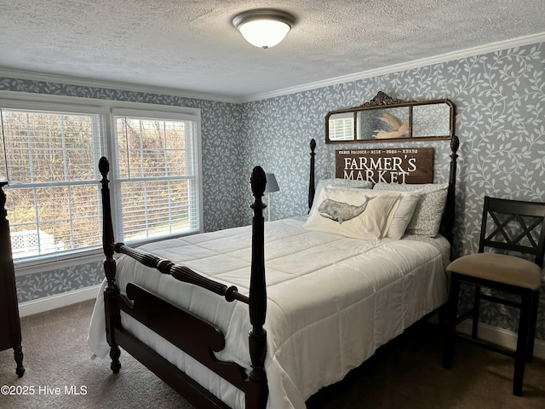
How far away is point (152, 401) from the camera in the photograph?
215 cm

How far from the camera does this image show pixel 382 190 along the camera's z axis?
121 inches

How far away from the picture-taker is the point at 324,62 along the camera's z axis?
10.0 feet

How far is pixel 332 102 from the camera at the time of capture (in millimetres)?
3781

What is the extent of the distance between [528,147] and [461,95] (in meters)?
0.63

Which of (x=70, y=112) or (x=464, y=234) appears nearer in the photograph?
(x=464, y=234)

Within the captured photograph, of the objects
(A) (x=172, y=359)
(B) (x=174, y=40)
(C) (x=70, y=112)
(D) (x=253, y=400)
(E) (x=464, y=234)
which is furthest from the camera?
(C) (x=70, y=112)

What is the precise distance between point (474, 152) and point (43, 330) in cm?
379

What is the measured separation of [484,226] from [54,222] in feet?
12.3

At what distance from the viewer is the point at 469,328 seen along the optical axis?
296 centimetres

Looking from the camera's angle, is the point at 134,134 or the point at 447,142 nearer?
the point at 447,142

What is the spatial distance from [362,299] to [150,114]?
10.4 ft

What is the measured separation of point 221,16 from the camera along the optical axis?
204cm

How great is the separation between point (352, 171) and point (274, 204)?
1237mm

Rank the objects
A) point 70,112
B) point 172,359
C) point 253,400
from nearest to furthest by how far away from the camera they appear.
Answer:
point 253,400 < point 172,359 < point 70,112

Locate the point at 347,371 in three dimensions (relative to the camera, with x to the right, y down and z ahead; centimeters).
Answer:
(38, 85, 186)

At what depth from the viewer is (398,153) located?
3271 millimetres

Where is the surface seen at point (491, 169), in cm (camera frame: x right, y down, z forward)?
(165, -26, 276)

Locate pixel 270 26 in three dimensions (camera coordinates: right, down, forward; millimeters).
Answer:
(-12, -988, 2035)

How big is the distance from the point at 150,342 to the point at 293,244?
3.74ft

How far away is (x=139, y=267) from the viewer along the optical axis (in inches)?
89.9

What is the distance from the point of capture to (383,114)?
11.0ft

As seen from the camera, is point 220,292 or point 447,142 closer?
point 220,292
